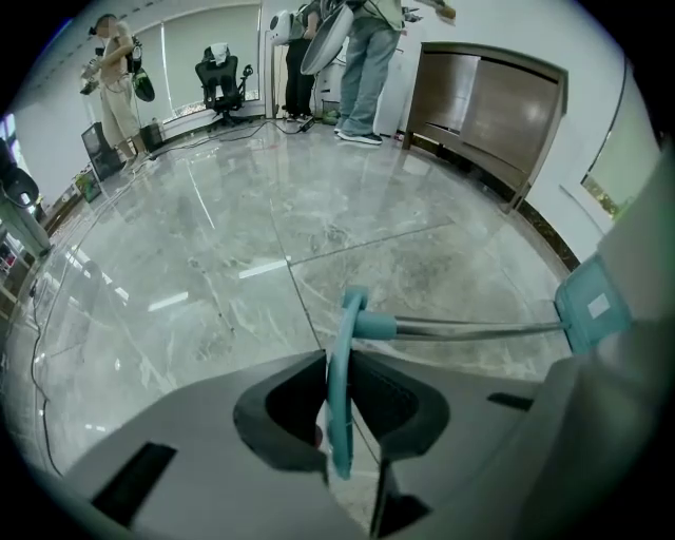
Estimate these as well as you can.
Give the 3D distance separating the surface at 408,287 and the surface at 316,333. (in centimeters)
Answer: 13.5 centimeters
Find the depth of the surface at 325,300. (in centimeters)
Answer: 18.2 centimeters
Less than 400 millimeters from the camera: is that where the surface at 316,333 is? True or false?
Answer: true
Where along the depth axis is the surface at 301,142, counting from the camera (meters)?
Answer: 0.671 meters
